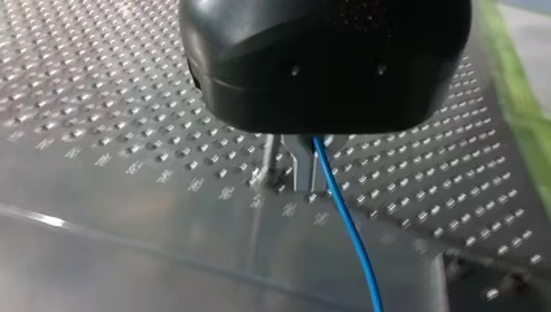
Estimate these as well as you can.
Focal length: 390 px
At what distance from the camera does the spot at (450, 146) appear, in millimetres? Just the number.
322

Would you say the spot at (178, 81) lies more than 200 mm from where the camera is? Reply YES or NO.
YES

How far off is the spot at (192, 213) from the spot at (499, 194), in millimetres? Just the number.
215

